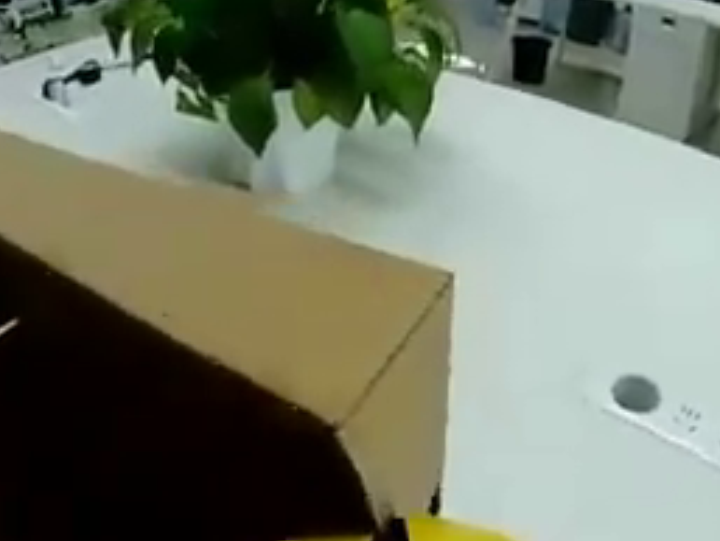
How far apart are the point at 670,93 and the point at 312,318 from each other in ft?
10.136

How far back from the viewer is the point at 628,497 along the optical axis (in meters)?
0.331

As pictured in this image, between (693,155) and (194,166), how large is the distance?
729mm

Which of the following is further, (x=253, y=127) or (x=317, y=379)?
(x=253, y=127)

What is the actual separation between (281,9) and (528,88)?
3.444 meters

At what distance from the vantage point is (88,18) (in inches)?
180.01

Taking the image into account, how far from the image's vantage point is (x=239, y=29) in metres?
0.517

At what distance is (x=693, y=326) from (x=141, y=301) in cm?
50.0

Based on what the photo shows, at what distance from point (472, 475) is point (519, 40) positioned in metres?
3.793

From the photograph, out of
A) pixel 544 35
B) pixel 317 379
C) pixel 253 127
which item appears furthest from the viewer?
pixel 544 35

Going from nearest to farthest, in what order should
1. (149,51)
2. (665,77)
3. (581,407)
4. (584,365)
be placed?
(581,407)
(584,365)
(149,51)
(665,77)

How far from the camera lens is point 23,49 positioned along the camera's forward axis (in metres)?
4.103

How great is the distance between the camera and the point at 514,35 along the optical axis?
3.731 metres

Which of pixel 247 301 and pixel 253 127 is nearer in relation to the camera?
pixel 247 301

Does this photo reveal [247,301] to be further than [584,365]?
No

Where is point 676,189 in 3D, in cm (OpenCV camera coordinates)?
(41.7, -10.7, 69.5)

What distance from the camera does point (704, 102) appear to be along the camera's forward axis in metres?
2.637

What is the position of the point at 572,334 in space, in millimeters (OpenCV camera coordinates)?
(176, 54, 465)

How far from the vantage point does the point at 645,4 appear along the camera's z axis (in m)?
2.485

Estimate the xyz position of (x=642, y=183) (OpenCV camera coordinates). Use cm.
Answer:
(37.0, -11.4, 70.7)

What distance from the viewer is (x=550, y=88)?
11.844ft

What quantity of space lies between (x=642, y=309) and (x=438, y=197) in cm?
26.8

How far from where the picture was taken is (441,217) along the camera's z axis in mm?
625
